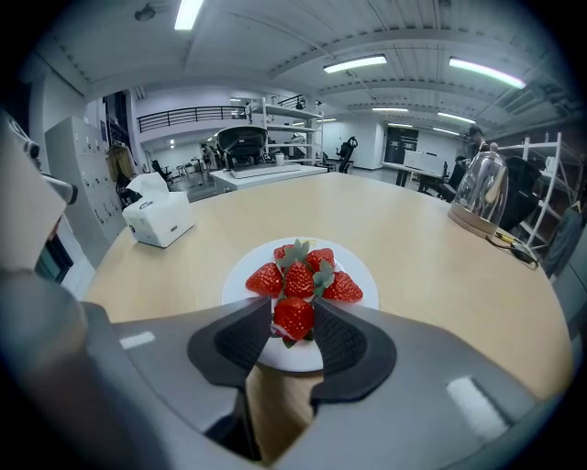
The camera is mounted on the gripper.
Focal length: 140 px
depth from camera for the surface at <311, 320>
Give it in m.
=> Estimated at 0.095 meters.
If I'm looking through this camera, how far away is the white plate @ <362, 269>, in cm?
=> About 14.6 centimeters from the camera.
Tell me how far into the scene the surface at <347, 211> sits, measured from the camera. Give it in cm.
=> Roughly 29.7 centimeters from the viewpoint.
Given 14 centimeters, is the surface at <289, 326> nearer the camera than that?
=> Yes.
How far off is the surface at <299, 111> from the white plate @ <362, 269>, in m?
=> Approximately 3.807 meters.
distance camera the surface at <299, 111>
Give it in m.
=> Close to 2.698 meters.
